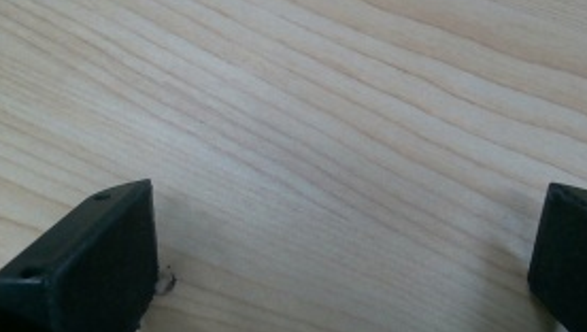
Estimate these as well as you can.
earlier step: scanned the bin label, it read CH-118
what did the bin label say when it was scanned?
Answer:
CH-118
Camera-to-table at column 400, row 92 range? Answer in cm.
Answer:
12.7 cm
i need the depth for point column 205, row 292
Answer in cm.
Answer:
10.1 cm
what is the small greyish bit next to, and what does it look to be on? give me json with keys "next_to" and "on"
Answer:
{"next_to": "left gripper finger", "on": "wooden surface"}
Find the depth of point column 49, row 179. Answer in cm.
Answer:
11.5 cm
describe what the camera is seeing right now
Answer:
the view looks down at a pale wooden surface with wavy grain lines running across it. two dark gripper fingers poke in at the lower left and right edges, and there's a small greyish bit of something by the left one.
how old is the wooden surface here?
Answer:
can't tell from the photo
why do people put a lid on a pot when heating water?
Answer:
a lid keeps the heat in so the water boils faster.
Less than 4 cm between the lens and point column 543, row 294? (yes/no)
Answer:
no
